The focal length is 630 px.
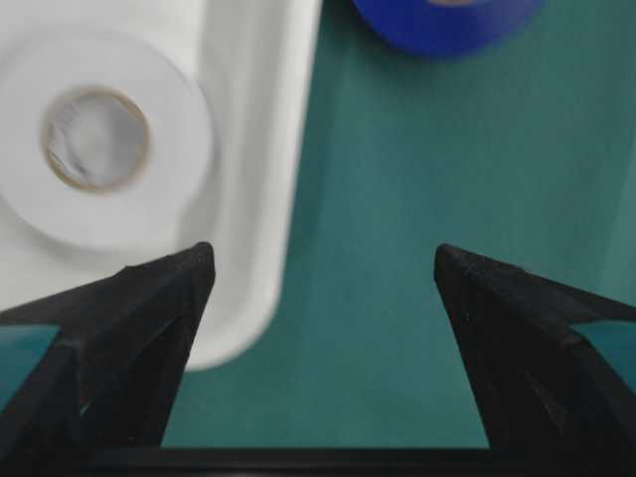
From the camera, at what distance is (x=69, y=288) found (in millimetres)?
240

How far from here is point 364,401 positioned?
0.253 m

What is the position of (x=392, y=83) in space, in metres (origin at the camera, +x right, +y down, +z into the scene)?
(0.031, -0.056, 0.235)

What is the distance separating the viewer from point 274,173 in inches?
7.67

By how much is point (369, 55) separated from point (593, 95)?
8.7cm

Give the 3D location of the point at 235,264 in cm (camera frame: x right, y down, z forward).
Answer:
(-2.5, 1.0, 22.0)

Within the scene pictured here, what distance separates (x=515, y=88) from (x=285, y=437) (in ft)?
0.532

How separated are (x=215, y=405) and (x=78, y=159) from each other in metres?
0.108

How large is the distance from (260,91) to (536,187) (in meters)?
0.113

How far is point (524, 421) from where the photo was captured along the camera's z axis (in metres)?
0.123

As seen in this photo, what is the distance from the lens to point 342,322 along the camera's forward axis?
0.811 feet

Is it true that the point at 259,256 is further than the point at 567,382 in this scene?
Yes

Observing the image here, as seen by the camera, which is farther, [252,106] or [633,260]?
[633,260]

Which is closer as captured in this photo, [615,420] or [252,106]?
[615,420]

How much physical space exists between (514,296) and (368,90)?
137 millimetres

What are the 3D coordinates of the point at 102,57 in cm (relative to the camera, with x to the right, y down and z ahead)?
(-7.4, -6.4, 22.8)

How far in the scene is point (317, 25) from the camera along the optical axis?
0.230m

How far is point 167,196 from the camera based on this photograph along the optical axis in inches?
9.24

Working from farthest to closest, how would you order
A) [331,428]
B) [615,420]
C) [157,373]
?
[331,428], [157,373], [615,420]

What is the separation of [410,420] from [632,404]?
178 millimetres

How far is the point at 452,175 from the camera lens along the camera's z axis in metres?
0.240

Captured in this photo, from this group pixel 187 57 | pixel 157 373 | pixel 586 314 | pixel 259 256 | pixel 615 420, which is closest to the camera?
pixel 615 420

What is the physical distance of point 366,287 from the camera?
24.6 centimetres
